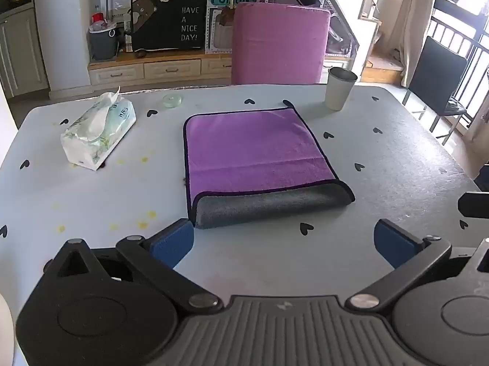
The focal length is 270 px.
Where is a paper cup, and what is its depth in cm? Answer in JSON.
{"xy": [342, 79], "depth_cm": 74.4}
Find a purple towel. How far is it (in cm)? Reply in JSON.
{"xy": [243, 159], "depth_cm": 54.9}
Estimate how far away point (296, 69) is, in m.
2.153
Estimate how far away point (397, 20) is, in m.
2.815
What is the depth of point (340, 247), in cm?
43.7
